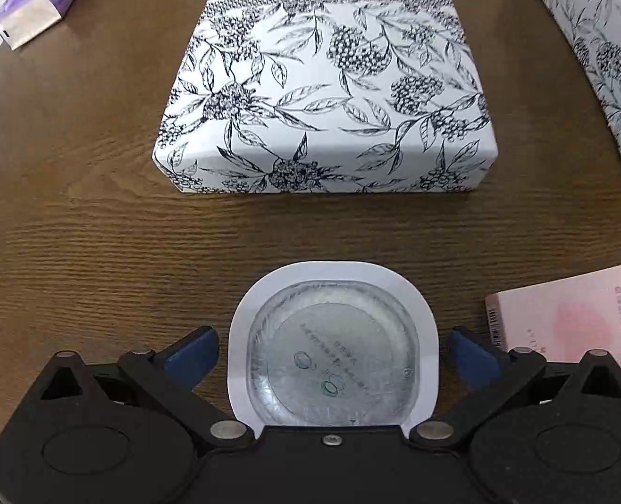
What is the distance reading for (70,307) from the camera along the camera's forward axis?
0.174 m

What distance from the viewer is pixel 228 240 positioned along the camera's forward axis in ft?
0.567

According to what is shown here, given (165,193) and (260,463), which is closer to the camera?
(260,463)

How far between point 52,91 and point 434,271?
34.3cm

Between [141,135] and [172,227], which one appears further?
[141,135]

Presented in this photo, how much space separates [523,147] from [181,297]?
0.205 metres

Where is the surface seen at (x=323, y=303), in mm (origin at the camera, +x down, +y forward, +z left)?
(19, 129, -5)

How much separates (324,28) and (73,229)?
0.627ft

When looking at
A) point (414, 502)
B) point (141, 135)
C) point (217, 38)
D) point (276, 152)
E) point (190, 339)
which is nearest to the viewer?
point (414, 502)

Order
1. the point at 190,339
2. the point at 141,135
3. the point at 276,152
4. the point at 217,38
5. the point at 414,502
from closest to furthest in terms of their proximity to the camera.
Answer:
1. the point at 414,502
2. the point at 190,339
3. the point at 276,152
4. the point at 217,38
5. the point at 141,135

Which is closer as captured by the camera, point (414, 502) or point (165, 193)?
point (414, 502)

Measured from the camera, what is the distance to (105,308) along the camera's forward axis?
17.1 centimetres

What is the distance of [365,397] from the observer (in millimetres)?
118

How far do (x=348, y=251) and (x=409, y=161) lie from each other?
5.1 centimetres

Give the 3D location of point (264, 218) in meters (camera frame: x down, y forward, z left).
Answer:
(-0.016, 0.174, 0.023)

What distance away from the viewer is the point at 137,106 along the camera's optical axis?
207 mm

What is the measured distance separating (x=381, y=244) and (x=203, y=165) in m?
0.091

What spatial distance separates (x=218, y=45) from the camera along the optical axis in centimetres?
16.3

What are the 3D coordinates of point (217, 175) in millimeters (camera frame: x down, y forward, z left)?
(-36, 160, 44)

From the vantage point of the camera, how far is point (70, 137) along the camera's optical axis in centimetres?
21.0

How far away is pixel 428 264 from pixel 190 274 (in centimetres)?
11.7

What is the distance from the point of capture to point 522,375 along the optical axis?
0.075m

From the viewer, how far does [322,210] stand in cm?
17.2
